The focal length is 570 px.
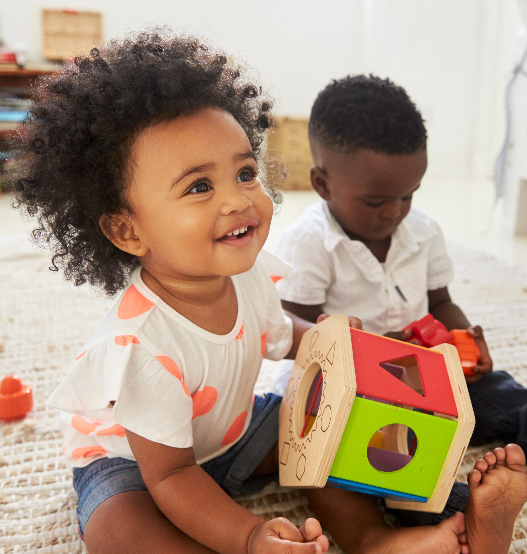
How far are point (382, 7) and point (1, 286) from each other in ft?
9.19

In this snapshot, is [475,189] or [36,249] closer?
[36,249]

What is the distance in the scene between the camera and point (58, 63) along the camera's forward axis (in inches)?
117

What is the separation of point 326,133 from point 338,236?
0.55 feet

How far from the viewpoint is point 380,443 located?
2.32 feet

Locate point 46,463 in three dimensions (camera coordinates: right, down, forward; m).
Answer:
(-0.28, 0.24, 0.75)

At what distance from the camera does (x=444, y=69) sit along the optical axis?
11.4 ft

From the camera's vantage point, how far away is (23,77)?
274cm

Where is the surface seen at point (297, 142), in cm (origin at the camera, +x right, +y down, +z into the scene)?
(17, -69, 290)

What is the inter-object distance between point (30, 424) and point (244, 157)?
0.53m

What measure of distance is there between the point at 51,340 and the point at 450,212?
180cm

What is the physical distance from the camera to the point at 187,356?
0.58 meters

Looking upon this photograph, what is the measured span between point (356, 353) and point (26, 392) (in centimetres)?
52

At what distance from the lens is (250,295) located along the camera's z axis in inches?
26.9

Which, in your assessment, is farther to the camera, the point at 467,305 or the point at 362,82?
the point at 467,305

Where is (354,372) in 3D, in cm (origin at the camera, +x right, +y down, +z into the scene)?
(8, 9, 52)

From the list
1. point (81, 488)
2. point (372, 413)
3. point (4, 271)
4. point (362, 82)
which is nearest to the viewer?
point (372, 413)

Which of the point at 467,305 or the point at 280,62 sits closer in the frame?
the point at 467,305

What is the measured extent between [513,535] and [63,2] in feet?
10.1

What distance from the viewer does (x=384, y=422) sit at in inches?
20.9

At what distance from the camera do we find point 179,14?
3040 mm

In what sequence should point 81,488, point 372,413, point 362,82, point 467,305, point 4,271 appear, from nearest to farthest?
1. point 372,413
2. point 81,488
3. point 362,82
4. point 467,305
5. point 4,271

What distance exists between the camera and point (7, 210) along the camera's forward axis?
2.39 meters
